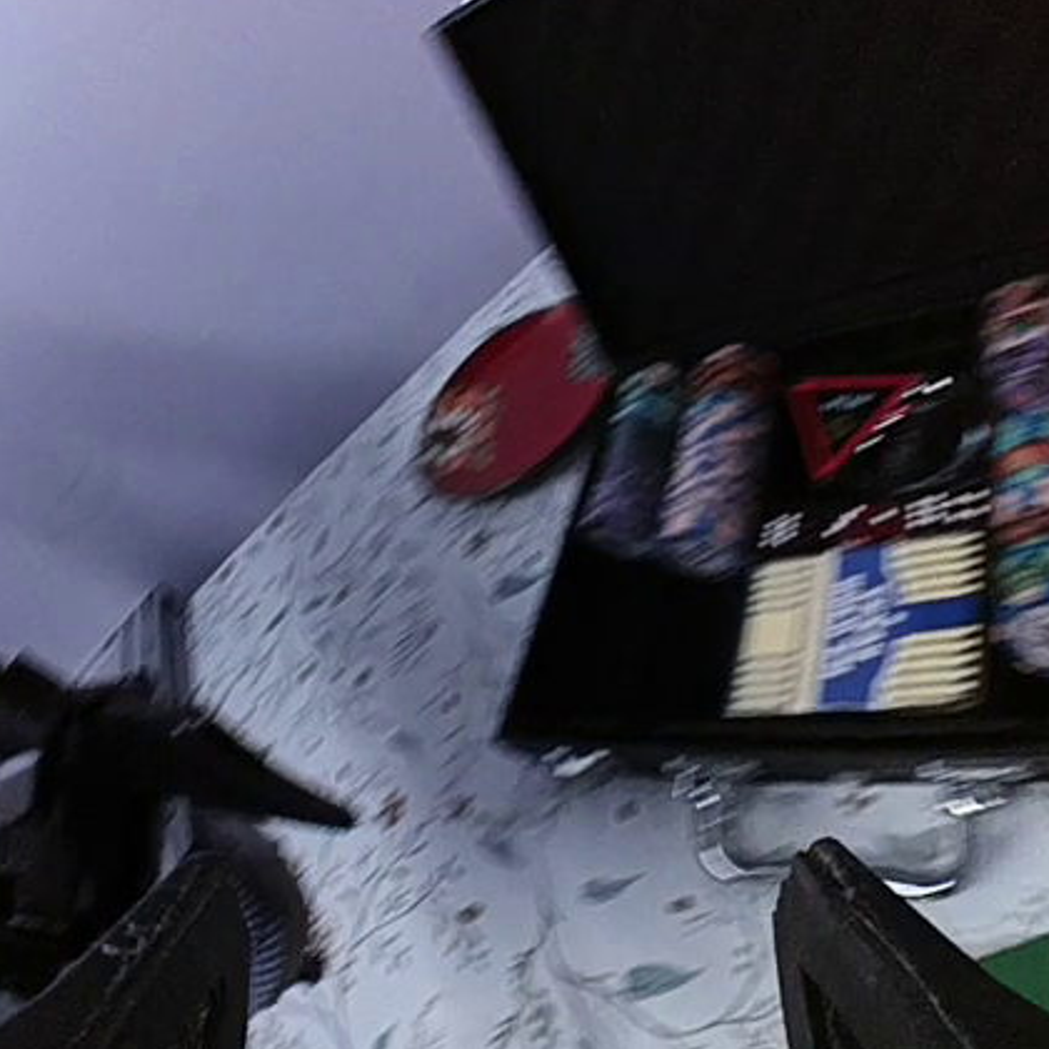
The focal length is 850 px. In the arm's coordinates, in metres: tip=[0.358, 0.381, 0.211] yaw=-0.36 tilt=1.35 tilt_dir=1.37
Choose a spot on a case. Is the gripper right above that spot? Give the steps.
Case: pixel (810, 103)
Where the gripper would land: (904, 1030)
Offset right in the image ≈ 0.108 m (measured in the arm's xy plane; from this camera angle, the point appears left of the landing spot)
Offset up in the image ≈ 0.304 m
Image right, in the arm's axes = (cos(yaw), sin(yaw)) = (cos(-0.36), sin(-0.36)) = (0.936, -0.352)
Image up, in the arm's axes = (-sin(yaw), cos(yaw)) = (0.352, 0.936)
Move = offset right × image right + offset up × image up = 0.108 × (0.936, -0.352) + 0.304 × (0.352, 0.936) = (0.208, 0.247) m
New position = tip + move = (0.358, 0.381) + (0.208, 0.247) = (0.566, 0.628) m
Length of the move = √(0.208² + 0.247²) = 0.323 m
Lined up (within 0.02 m)? 0.323 ≥ 0.02, so no
